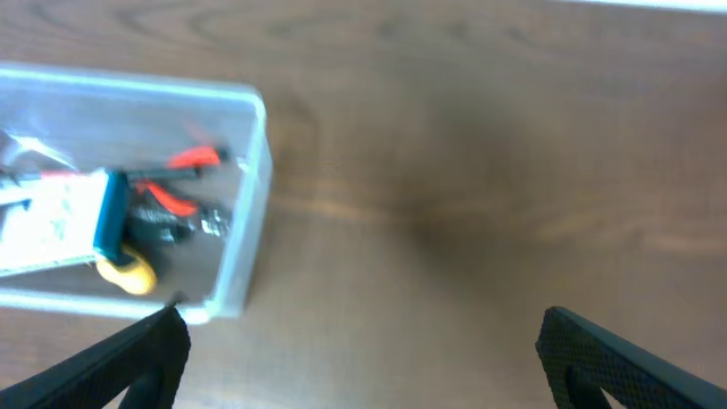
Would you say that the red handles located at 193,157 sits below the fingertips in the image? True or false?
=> False.
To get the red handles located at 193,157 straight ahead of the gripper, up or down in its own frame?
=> Go down.
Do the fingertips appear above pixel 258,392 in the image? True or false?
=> True.
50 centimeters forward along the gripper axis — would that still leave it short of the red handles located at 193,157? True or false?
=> false
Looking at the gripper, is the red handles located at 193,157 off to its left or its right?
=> Easy: left.
